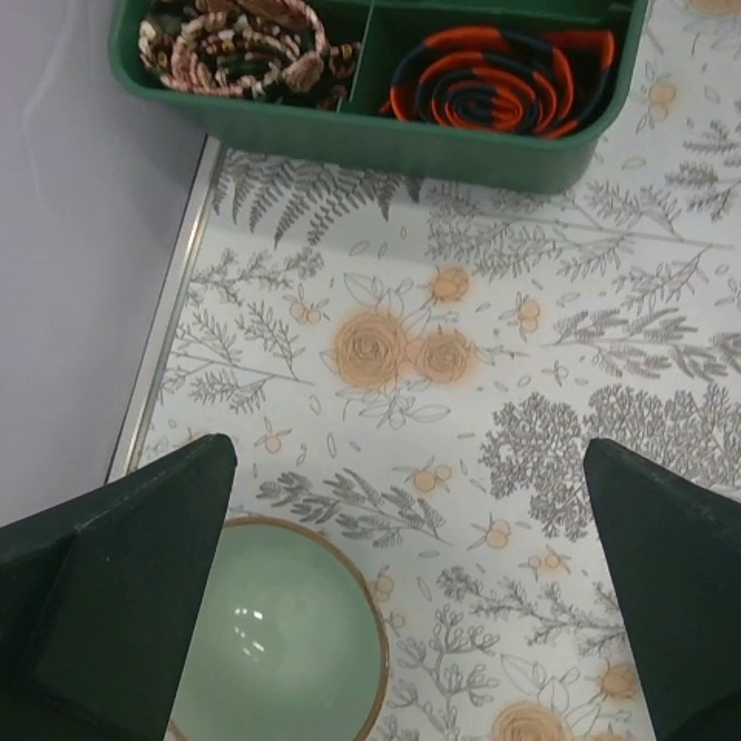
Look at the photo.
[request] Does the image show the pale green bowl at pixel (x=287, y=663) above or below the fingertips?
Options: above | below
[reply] below
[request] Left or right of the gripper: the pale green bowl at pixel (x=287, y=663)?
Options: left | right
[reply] left
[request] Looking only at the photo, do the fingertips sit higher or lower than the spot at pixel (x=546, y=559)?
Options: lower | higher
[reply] higher
